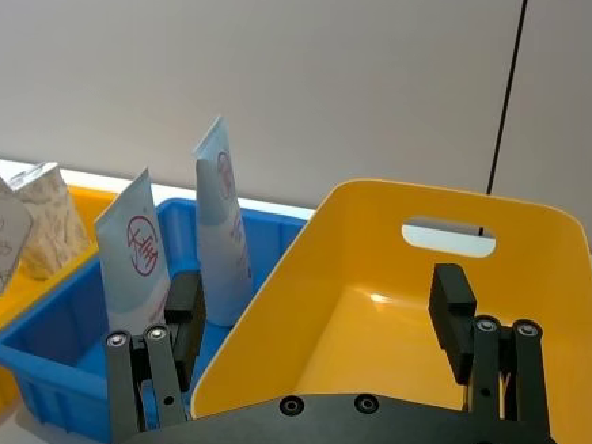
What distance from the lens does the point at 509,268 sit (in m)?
0.40

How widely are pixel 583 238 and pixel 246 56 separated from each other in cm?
36.6

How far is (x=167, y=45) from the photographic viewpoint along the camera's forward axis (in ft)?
1.91

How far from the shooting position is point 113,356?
0.471 feet

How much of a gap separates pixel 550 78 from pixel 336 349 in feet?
0.95

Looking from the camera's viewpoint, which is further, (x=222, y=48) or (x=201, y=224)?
(x=222, y=48)

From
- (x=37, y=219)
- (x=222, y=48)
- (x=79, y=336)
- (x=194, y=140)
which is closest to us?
(x=79, y=336)

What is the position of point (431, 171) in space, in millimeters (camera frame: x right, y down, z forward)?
(133, -50, 528)

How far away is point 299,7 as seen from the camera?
19.82 inches

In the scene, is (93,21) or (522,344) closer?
(522,344)

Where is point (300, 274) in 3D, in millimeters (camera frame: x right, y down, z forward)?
(3, 36, 363)

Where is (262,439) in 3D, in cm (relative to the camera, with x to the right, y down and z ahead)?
(-0.7, 4.4, 10.9)

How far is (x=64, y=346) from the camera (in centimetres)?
41.1

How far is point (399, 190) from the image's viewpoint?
410 millimetres

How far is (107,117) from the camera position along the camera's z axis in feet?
2.19

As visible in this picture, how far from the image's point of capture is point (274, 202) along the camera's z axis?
2.088ft

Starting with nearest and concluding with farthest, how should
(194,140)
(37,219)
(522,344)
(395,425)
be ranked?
(395,425) → (522,344) → (37,219) → (194,140)

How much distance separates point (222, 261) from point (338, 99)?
225mm

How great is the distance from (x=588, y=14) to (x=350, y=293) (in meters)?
0.30

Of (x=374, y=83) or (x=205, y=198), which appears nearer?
(x=205, y=198)

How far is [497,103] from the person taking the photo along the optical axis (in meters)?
0.47

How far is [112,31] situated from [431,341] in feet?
1.56

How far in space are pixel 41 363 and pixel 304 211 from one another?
34.1 cm
